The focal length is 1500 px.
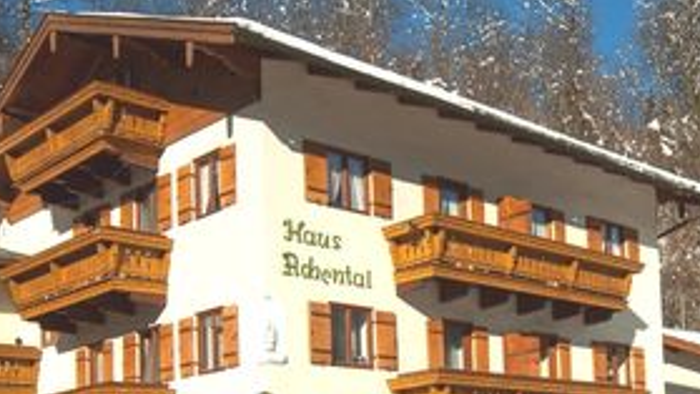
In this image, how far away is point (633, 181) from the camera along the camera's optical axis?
124 ft

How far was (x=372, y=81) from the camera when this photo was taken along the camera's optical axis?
28.6 metres

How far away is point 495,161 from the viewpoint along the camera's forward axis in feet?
109

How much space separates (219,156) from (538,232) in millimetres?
9159

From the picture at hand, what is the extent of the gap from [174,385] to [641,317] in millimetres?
13321

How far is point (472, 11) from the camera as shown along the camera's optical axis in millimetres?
52264

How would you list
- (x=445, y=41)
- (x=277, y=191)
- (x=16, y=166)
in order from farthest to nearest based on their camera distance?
(x=445, y=41) → (x=16, y=166) → (x=277, y=191)

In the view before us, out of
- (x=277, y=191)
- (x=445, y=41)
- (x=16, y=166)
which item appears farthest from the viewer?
(x=445, y=41)

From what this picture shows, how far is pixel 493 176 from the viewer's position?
109ft

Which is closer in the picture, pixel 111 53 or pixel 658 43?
pixel 111 53

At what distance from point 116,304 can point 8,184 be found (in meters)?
7.40

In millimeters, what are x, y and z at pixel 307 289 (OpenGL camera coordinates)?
(-793, -1729, -27852)

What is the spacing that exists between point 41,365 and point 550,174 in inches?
488

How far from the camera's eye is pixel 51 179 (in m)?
31.3

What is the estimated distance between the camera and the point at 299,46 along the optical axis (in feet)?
87.6

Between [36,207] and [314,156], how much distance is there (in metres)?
9.36

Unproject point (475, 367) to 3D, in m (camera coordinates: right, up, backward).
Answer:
(2.65, -3.61, -31.48)

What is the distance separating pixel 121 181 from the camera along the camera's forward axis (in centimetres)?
3163

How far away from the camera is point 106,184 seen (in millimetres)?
31962

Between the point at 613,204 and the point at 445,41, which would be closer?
the point at 613,204

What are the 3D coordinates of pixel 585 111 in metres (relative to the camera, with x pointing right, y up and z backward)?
(8.65, 3.12, -54.91)

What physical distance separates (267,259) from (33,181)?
7.08 m
